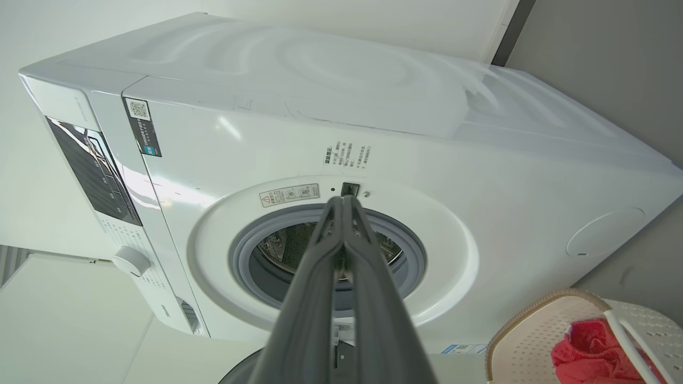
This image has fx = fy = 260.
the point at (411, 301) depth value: 0.535m.
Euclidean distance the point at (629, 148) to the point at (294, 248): 0.665m.
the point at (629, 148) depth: 0.358m.
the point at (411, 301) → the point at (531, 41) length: 0.746m.
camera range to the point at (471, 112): 0.359m.
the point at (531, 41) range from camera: 0.689m.
